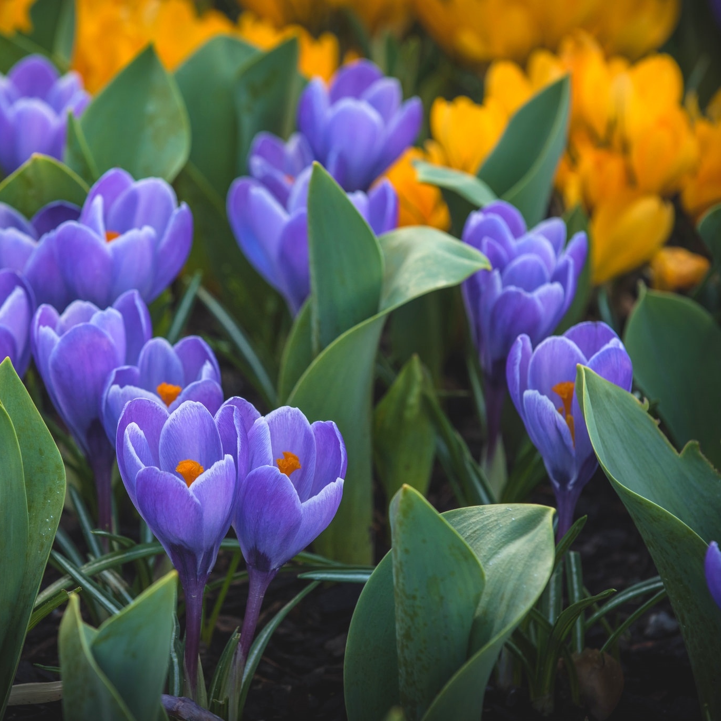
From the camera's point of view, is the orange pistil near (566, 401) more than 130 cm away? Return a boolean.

false

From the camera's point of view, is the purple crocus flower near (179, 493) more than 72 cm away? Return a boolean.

false

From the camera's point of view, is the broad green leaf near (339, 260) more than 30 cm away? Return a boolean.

true

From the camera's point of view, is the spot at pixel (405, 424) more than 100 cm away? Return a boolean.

false

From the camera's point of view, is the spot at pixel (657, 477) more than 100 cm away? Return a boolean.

false

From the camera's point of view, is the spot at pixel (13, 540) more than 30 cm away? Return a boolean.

true

